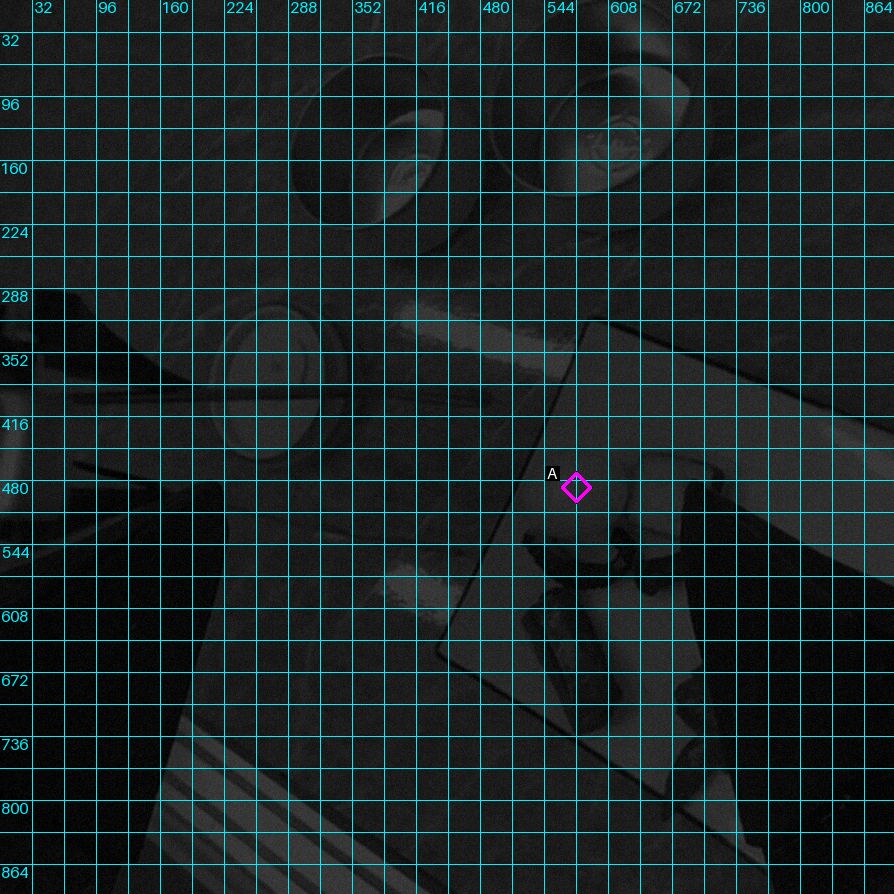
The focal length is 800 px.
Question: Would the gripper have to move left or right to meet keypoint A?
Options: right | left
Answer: right

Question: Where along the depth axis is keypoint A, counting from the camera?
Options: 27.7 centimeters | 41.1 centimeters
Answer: 41.1 centimeters

